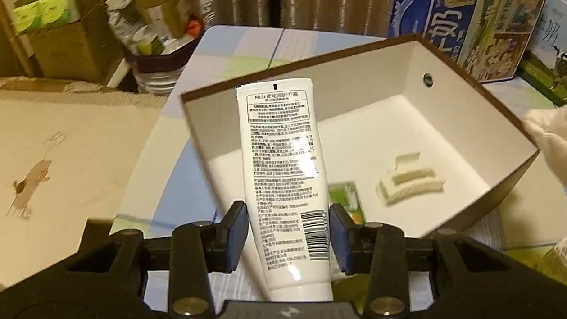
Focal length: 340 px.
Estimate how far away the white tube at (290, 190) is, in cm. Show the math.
True size ≈ 3.9 cm
Opposite edges: (244, 194), (327, 188)
Size in pixels = √((327 − 244)² + (194 − 188)²) = 83 px
Distance = focal length × true size ÷ size in pixels = 340 × 3.9 ÷ 83 = 16.0 cm
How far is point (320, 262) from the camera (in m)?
0.144
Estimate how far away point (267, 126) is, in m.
0.170
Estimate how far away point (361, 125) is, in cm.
48.2
